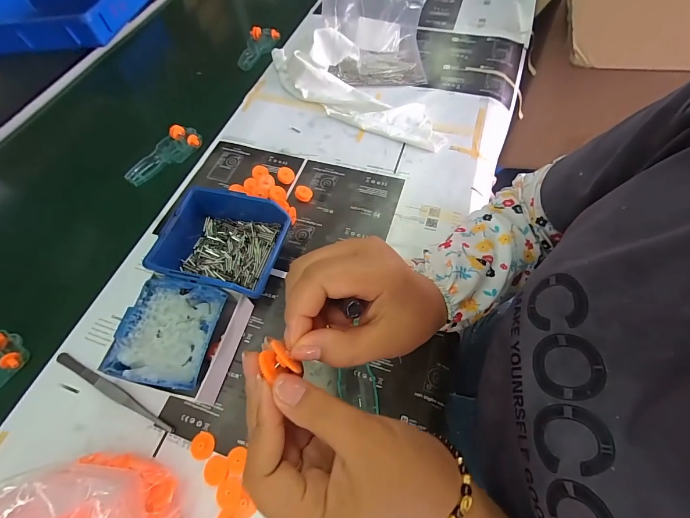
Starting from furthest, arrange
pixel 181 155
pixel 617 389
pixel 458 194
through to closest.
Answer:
pixel 181 155, pixel 458 194, pixel 617 389

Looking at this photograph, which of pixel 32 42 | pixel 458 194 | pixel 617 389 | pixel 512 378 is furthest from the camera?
pixel 32 42

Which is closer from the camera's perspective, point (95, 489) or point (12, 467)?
point (95, 489)

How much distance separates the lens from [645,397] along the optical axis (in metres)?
0.16

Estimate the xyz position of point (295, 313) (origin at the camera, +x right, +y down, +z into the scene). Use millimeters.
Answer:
(-26, 29, 173)

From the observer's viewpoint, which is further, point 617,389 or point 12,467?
point 12,467

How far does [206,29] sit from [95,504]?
1198 mm

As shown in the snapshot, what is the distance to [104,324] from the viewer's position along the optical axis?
367mm

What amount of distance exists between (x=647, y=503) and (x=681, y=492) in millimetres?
14

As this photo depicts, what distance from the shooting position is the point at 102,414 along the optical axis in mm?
320

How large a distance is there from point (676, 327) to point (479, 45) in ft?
2.04

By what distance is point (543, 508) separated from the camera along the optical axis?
185 mm

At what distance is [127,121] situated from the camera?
853 mm

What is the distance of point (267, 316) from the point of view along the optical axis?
0.36m

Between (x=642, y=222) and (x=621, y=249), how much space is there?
17 millimetres

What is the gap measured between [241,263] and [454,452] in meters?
0.29

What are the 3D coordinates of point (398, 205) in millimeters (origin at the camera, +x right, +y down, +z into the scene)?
(70, -71, 429)

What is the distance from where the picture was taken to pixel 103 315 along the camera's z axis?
1.220 ft

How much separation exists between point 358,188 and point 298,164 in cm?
10.2

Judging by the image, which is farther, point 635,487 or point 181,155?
point 181,155

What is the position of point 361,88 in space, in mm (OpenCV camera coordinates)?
(28, -289, 553)

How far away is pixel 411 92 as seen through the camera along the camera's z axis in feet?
1.79

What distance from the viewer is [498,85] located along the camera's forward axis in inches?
21.35
